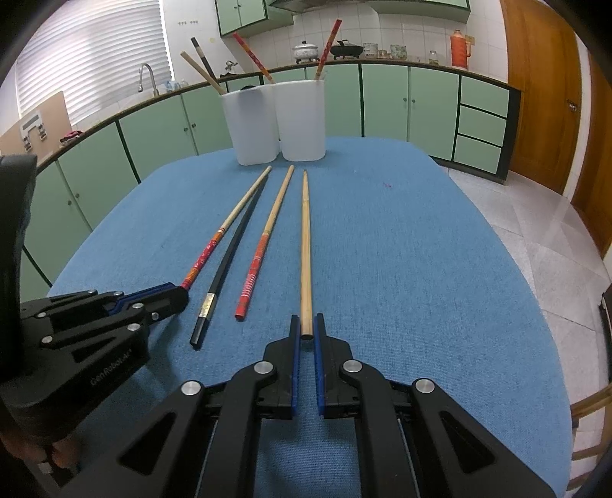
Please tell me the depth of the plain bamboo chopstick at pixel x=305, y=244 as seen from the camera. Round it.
0.18 m
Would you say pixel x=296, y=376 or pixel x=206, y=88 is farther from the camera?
Pixel x=206, y=88
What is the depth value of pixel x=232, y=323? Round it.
0.14 m
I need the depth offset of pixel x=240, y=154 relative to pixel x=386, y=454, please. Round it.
0.29 m
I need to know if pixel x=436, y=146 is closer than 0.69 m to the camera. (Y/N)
N
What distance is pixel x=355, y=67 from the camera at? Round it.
1.27 m
